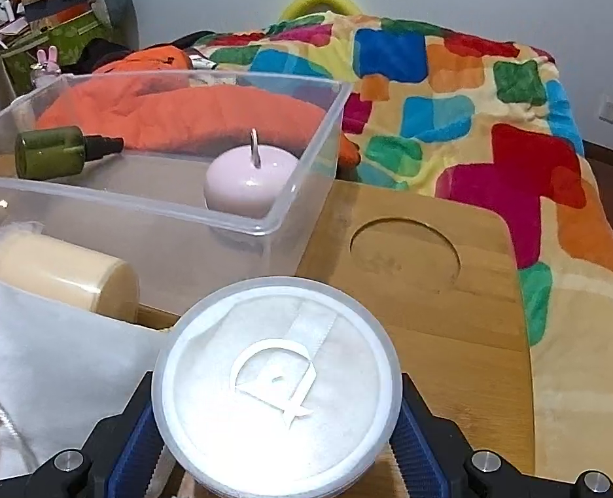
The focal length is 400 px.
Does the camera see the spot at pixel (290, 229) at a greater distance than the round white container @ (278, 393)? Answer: yep
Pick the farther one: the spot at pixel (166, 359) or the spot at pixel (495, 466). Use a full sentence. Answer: Seen from the camera, of the spot at pixel (166, 359) and the spot at pixel (495, 466) the further one is the spot at pixel (166, 359).
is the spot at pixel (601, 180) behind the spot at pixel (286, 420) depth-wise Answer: yep
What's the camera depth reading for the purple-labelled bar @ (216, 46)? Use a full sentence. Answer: I don't see a purple-labelled bar.
